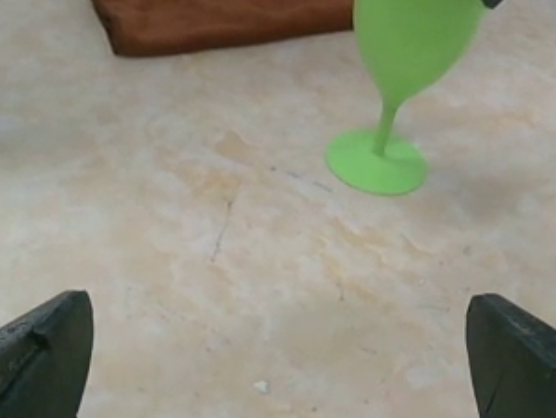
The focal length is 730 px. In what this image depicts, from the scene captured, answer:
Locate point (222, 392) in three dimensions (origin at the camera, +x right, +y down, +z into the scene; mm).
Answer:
(-28, 94, 374)

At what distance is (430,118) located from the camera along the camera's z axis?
589 millimetres

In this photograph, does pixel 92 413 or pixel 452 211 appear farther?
pixel 452 211

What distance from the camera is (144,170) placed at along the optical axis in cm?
49.8

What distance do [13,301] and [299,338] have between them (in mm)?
158

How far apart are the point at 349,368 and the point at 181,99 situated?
265 mm

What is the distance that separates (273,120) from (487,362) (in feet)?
1.44

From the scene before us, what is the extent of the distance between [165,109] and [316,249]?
17.5cm

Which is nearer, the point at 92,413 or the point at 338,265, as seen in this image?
the point at 92,413

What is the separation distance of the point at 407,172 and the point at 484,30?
0.27m

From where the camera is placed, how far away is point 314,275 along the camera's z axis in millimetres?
443

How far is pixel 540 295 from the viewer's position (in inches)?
17.87

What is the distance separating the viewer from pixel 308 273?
0.44 m

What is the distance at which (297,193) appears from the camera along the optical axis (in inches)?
19.62

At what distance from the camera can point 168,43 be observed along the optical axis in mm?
605

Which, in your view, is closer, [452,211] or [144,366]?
[144,366]

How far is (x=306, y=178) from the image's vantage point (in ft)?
1.68

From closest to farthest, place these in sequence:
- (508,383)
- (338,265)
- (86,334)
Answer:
(508,383)
(86,334)
(338,265)

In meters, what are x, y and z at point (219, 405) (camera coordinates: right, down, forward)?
(-0.029, 0.099, 0.369)

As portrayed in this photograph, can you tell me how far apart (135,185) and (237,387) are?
0.553ft

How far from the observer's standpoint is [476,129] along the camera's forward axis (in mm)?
586

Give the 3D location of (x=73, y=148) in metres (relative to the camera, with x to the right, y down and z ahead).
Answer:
(-0.140, -0.042, 0.506)

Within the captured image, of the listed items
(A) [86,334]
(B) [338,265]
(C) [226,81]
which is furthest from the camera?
(C) [226,81]
